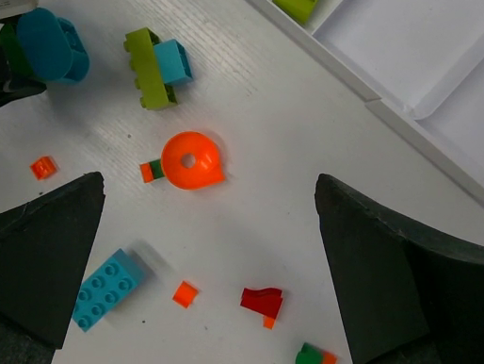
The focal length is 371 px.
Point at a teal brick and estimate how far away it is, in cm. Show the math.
Pixel: (106, 288)
Endpoints: (93, 273), (120, 303)
Apparent size = sqrt((120 - 93)^2 + (303 - 273)^2) = 40 px
Actual size: about 3.3 cm
Distance = focal length * actual size / apparent size = 371 * 3.3 / 40 = 30.6 cm
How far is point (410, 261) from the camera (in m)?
0.074
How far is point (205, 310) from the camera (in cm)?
32.9
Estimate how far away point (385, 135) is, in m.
0.306
